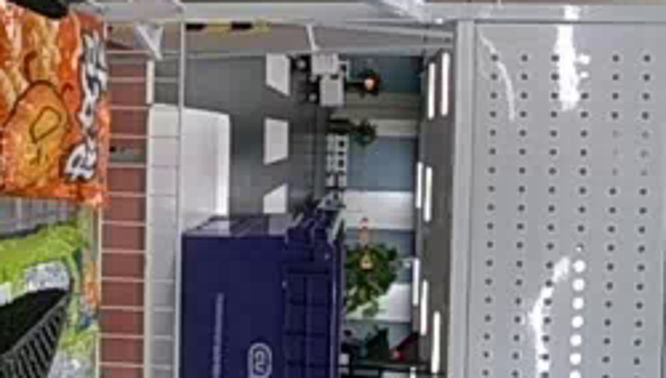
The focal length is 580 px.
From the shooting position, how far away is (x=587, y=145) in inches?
20.57

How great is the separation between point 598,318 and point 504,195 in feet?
0.45

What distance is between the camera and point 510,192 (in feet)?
1.73

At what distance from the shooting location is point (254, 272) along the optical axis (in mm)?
1166

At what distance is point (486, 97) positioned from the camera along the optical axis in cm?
52.4

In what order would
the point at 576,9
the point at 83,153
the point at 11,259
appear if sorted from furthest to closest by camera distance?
the point at 576,9 > the point at 83,153 > the point at 11,259

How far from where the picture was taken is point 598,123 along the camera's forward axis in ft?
1.71

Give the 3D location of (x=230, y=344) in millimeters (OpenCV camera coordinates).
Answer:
(-210, 316, 1185)

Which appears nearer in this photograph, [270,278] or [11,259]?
[11,259]

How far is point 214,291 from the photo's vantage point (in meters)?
1.18

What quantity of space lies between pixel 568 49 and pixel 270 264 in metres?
0.78

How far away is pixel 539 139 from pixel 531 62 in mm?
69

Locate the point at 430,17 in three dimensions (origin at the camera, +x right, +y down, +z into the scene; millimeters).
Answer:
(86, -154, 513)

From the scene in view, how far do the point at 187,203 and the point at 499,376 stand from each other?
0.83 m

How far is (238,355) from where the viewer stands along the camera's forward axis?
3.884 ft

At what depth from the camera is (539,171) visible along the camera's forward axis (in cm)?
52.6

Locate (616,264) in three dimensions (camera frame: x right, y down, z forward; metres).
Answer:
(0.249, 0.066, 0.529)

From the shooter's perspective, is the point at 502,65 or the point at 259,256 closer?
the point at 502,65

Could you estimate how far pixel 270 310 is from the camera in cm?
116.8

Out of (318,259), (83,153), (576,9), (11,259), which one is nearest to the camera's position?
(11,259)

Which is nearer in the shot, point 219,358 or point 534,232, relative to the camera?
point 534,232

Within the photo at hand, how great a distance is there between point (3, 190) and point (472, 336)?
0.41m
